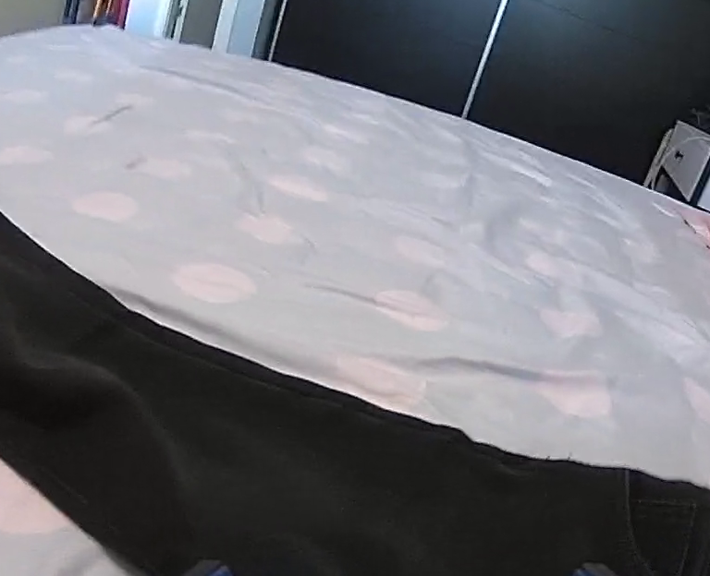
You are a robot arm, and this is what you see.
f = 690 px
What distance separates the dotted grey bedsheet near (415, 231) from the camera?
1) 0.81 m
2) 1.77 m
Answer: 1) 0.81 m
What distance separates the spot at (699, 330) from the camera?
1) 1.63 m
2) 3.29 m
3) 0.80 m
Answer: 3) 0.80 m
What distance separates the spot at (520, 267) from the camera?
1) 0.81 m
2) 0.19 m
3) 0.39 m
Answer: 1) 0.81 m
